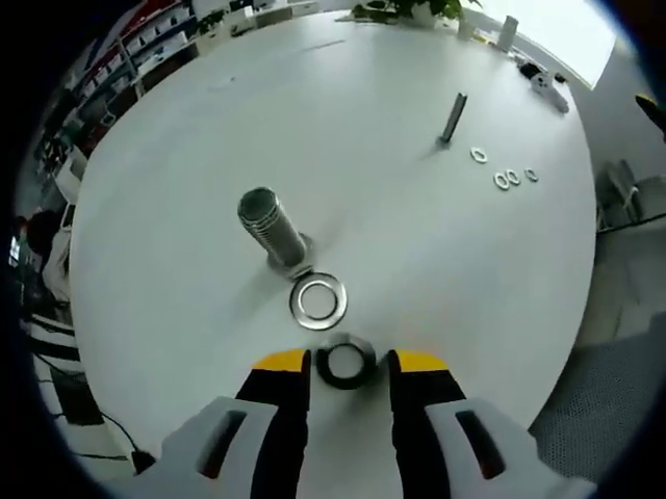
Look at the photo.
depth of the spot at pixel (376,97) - 0.210 meters
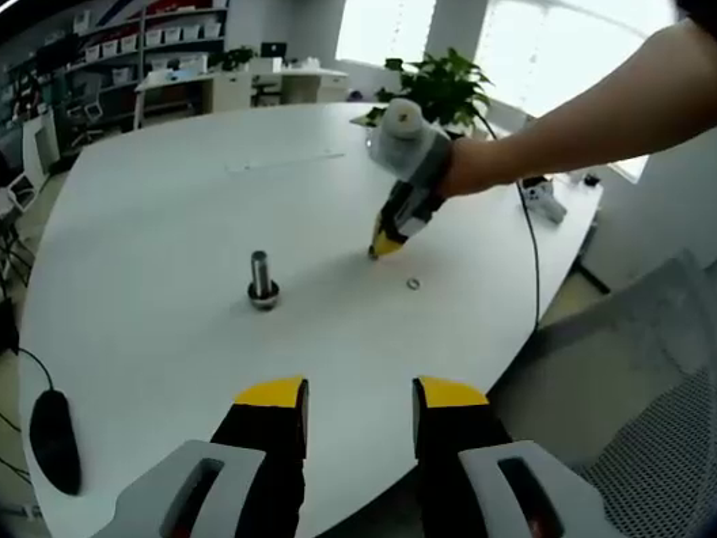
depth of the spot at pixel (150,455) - 0.162 meters
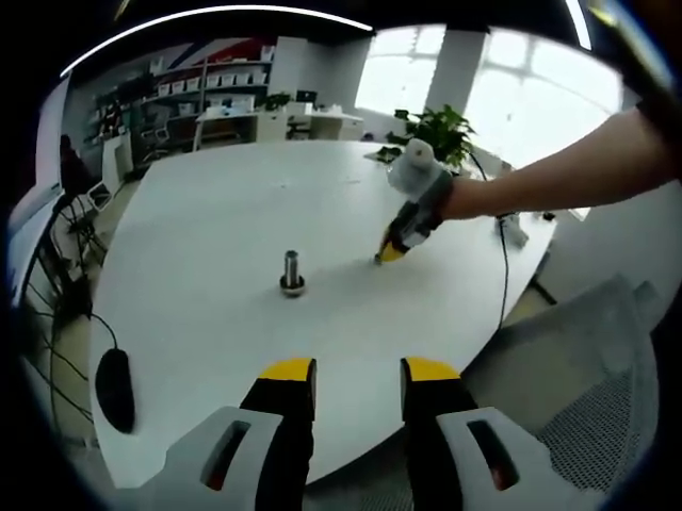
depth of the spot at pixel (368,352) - 0.270 meters
